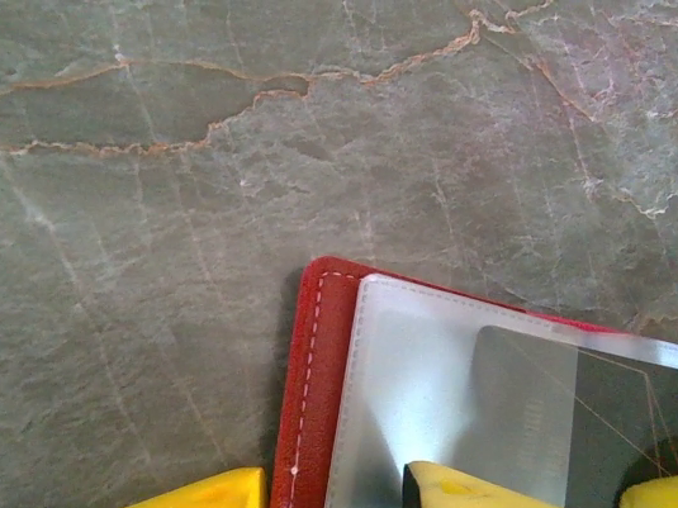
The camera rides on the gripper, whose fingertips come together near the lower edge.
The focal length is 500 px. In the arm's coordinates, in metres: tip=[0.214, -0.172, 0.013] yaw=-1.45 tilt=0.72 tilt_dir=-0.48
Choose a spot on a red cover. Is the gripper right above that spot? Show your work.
Red cover: at (313, 381)
Going straight down, the gripper lands at: (341, 489)
Offset right in the image ≈ -0.006 m
Offset up in the image ≈ 0.021 m
Image right, in the arm's axes = (cos(yaw), sin(yaw)) = (cos(-1.45), sin(-1.45)) = (0.121, -0.993)
Image up, in the arm's axes = (-sin(yaw), cos(yaw)) = (0.993, 0.121)
Move = offset right · image right + offset up · image up = -0.006 · (0.121, -0.993) + 0.021 · (0.993, 0.121) = (0.020, 0.008) m
Goal = tip + move = (0.214, -0.172) + (0.020, 0.008) = (0.234, -0.164) m
Distance to move = √(0.020² + 0.008²) = 0.022 m
Lined up (within 0.02 m)? 0.022 ≥ 0.02, so no
